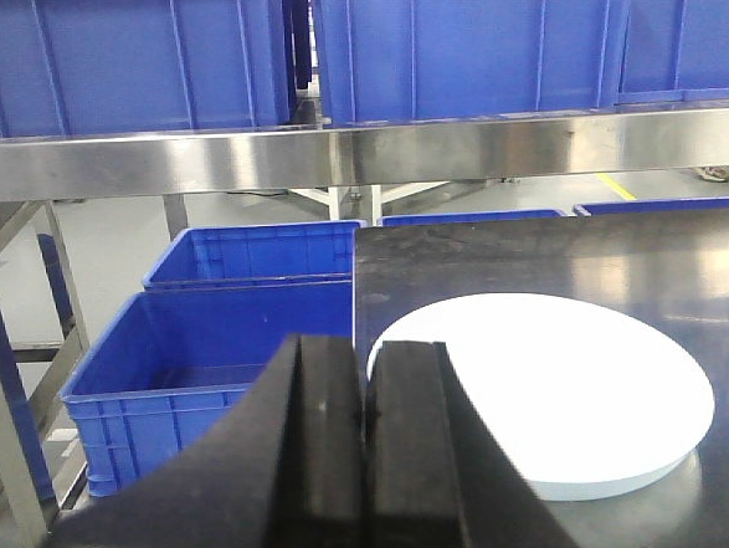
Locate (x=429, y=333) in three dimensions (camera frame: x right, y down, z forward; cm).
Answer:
(4.4, 4.0, 42.2)

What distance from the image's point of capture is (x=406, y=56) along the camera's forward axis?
64.5cm

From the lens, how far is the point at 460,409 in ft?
0.305

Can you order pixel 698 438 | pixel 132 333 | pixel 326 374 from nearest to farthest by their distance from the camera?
pixel 326 374
pixel 698 438
pixel 132 333

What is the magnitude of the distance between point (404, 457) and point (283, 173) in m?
0.566

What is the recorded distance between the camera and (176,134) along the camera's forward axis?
62.9 centimetres

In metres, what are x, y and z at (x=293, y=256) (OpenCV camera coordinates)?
(-0.171, -0.042, 1.478)

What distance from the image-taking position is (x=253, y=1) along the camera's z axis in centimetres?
60.9

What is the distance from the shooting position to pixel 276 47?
64.0 cm

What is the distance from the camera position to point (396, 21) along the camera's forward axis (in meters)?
0.632

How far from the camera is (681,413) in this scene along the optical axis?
1.073 feet

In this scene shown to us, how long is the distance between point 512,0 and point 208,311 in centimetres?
78.9

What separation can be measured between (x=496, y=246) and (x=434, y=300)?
0.120m

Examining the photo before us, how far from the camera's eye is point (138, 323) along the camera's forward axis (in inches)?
44.06

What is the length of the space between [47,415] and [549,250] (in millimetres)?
1201

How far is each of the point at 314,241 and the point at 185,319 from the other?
0.400m

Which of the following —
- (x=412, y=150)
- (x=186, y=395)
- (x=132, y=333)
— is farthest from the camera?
(x=132, y=333)

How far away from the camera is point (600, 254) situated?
1.811ft

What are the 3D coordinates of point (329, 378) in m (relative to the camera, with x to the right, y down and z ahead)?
(-0.006, 0.017, 0.104)

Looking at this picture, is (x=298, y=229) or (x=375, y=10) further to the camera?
(x=298, y=229)

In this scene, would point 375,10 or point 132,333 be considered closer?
point 375,10

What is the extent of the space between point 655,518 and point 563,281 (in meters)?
0.247

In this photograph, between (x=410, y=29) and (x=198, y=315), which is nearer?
(x=410, y=29)
